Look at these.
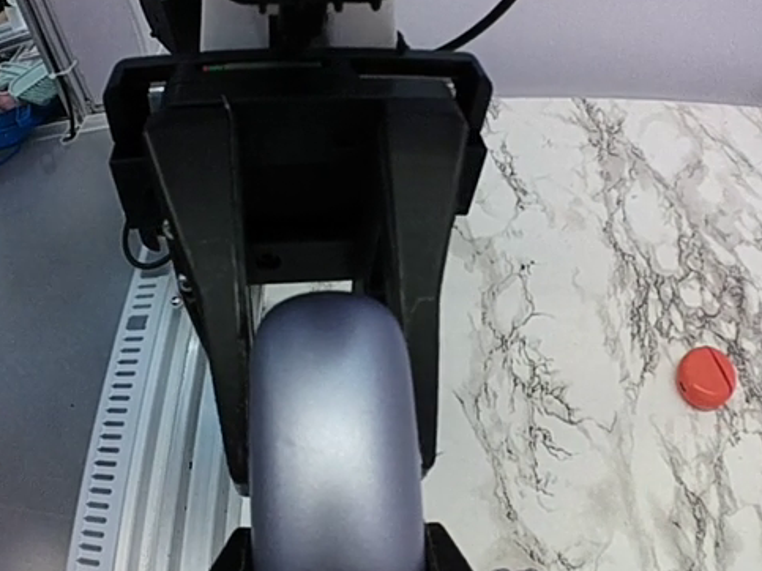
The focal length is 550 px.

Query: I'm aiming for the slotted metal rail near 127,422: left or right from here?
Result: Left.
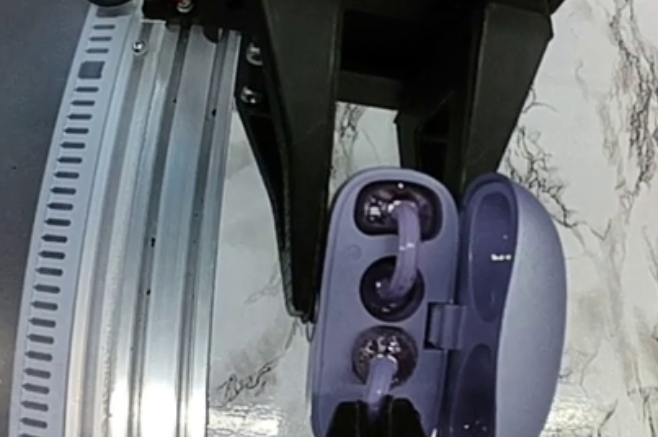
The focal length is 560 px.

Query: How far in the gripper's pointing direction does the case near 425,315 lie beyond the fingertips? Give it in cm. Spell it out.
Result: Two centimetres.
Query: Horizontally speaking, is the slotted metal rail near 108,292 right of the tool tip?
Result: No.
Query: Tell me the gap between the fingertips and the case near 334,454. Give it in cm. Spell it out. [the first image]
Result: Three centimetres.
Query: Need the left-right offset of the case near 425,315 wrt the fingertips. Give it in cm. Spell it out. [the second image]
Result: Right: one centimetre.
